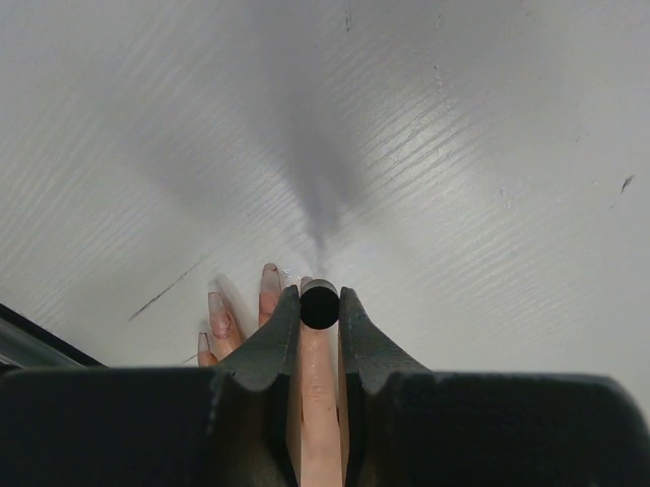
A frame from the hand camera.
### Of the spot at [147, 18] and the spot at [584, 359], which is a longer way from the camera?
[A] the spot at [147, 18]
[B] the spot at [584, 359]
[B]

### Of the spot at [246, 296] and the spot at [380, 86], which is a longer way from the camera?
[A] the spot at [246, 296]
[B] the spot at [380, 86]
[A]

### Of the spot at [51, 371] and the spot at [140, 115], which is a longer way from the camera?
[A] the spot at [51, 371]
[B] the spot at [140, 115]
[B]

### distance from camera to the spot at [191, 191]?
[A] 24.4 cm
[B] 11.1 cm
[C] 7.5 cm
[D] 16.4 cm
[D]

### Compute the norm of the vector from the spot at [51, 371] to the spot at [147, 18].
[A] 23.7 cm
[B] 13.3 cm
[B]

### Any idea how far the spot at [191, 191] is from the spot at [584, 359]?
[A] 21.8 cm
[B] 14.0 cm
[A]

